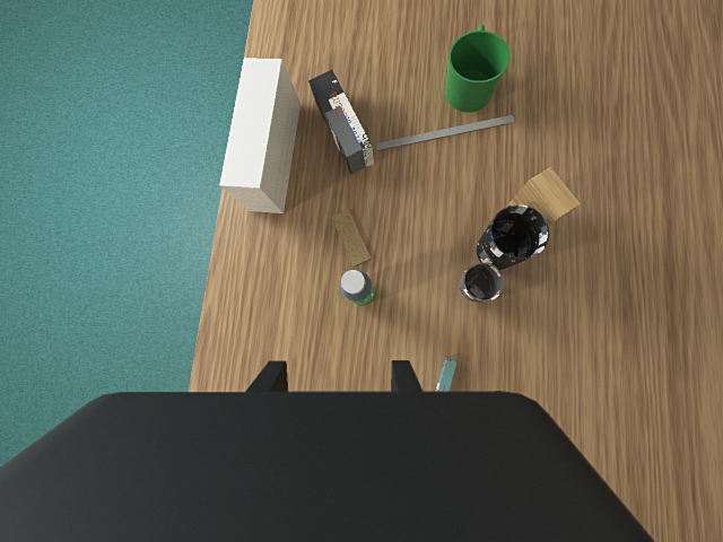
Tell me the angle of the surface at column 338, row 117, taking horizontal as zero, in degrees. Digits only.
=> 0
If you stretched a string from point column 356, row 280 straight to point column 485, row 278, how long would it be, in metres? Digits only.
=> 0.22
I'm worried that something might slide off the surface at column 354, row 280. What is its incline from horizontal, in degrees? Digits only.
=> 0
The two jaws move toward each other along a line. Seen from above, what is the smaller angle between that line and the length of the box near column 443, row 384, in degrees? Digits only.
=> 72
